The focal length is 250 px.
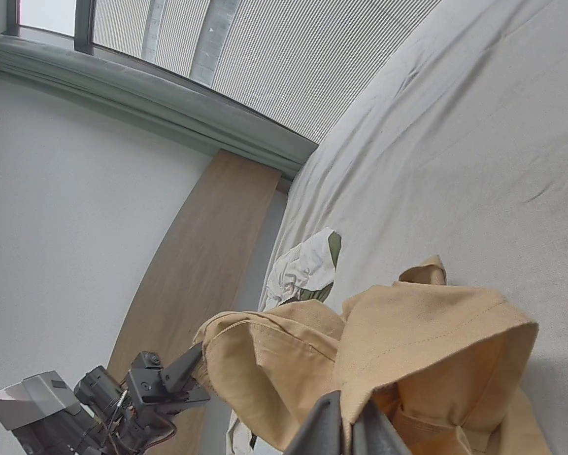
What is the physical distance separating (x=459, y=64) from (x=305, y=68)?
934mm

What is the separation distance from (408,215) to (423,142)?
0.458ft

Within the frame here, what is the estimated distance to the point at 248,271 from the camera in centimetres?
122.1

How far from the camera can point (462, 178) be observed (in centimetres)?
26.3

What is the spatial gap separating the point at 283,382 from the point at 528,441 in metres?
0.176

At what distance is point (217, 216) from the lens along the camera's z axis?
1266 millimetres

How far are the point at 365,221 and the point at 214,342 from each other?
1.156 feet

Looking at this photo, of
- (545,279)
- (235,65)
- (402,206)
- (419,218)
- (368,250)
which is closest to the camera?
(545,279)

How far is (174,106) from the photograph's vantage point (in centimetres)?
129.3

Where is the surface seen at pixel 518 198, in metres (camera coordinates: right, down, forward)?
(0.217, -0.036, 0.177)

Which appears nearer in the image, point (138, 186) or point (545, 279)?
point (545, 279)

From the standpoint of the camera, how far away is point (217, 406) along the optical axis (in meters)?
0.831

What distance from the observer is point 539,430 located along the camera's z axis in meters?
0.077

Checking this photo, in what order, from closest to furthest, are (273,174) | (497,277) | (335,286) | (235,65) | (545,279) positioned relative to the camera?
(545,279) → (497,277) → (335,286) → (235,65) → (273,174)

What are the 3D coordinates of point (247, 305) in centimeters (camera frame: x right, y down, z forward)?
(-17.0, 34.0, 111.5)

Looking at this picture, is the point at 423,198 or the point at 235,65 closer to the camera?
the point at 423,198

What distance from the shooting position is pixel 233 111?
130.5 centimetres

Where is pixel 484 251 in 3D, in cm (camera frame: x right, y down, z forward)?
(19.2, 1.9, 19.7)

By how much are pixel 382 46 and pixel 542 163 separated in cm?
109.3

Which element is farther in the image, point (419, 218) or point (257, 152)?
point (257, 152)

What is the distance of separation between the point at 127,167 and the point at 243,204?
0.672 metres

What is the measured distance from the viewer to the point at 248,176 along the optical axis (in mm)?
1461

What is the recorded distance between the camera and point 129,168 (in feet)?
4.299
